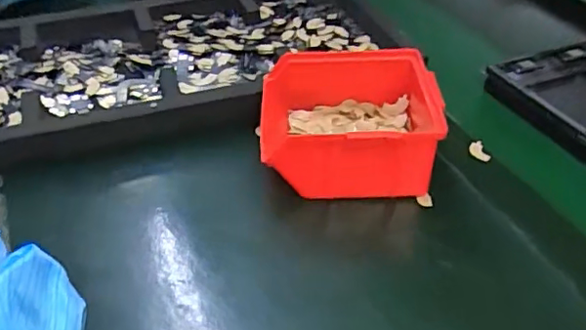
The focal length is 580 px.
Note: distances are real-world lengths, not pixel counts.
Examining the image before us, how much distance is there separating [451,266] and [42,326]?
265mm

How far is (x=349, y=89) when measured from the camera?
506 mm

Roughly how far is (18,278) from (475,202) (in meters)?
0.329

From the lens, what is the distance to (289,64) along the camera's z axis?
494 mm

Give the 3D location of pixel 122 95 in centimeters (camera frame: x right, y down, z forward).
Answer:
(-16.1, -6.6, 54.3)

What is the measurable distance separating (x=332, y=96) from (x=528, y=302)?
0.235 metres

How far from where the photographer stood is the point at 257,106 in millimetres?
510

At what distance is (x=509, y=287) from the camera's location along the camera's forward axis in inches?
15.09

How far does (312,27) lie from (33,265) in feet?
1.442

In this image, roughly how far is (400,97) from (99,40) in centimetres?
32.7

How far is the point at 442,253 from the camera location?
0.405m

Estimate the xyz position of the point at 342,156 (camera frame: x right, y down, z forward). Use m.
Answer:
(0.035, -0.006, 0.408)

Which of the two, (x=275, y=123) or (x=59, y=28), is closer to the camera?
(x=275, y=123)

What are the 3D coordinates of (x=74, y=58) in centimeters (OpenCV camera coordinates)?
(-22.2, -10.9, 58.4)

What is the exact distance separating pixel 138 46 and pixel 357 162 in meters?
0.310

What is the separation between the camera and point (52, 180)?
0.464 m

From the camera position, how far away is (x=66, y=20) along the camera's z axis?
24.55 inches

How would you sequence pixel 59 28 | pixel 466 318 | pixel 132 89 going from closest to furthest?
pixel 466 318 → pixel 132 89 → pixel 59 28

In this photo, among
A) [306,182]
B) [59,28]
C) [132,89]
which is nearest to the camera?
[306,182]

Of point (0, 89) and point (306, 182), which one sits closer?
point (306, 182)

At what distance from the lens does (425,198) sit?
0.444m

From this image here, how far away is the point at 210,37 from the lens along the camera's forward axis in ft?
1.993
